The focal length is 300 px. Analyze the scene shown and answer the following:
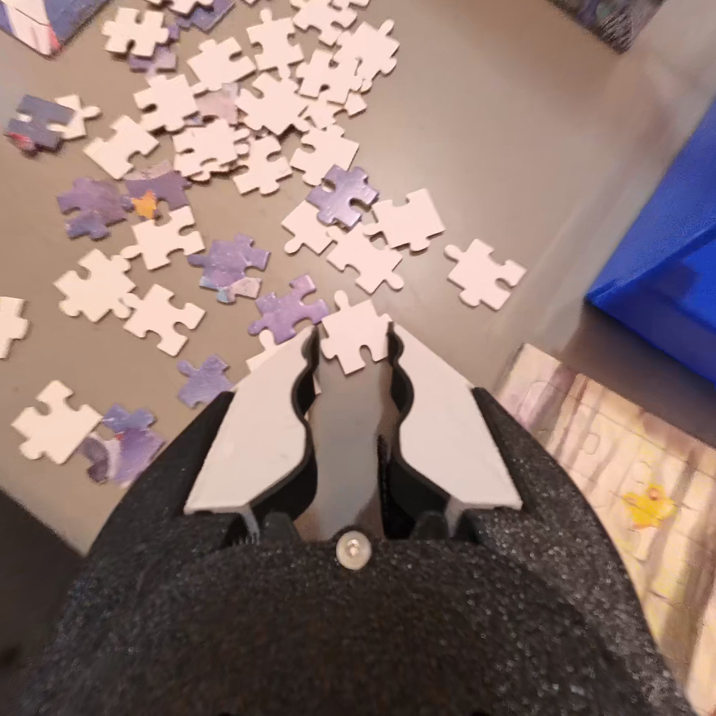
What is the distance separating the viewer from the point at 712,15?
0.188 metres

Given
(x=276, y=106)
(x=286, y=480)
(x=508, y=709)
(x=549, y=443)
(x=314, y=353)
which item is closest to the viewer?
(x=508, y=709)

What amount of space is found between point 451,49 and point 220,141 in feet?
0.492

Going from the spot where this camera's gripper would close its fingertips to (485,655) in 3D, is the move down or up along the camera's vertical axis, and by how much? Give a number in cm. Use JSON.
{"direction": "down", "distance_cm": 5.5}

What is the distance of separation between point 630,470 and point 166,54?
0.342 meters

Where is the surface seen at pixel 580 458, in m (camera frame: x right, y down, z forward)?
(0.109, 0.049, 0.147)

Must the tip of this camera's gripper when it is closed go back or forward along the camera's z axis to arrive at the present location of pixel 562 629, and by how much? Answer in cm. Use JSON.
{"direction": "back", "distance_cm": 11.0}

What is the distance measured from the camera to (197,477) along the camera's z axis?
0.222ft

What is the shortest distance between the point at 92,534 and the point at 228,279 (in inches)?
5.35

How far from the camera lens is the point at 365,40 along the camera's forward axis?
182 mm

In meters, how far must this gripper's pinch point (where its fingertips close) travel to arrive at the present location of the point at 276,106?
0.138

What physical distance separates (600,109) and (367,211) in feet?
0.503

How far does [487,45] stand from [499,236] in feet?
0.412

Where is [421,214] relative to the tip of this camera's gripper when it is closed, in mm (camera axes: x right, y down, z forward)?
(36, -64, 13)

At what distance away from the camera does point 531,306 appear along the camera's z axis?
159mm

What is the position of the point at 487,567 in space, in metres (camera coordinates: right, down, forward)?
(0.021, 0.034, 0.049)

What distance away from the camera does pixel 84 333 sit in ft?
0.505

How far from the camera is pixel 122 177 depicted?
6.61 inches

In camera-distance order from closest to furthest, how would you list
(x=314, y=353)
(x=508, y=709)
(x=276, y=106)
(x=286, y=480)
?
(x=508, y=709) < (x=286, y=480) < (x=314, y=353) < (x=276, y=106)

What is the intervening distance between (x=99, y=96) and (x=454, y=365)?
25.7 centimetres

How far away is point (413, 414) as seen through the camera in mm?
84

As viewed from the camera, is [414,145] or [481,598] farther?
[414,145]

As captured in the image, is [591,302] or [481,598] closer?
[481,598]

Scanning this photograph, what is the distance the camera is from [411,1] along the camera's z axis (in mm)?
188

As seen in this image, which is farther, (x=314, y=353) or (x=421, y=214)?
(x=421, y=214)

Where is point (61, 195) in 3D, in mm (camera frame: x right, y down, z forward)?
(-163, -89, 165)

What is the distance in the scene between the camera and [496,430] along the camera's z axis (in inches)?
3.10
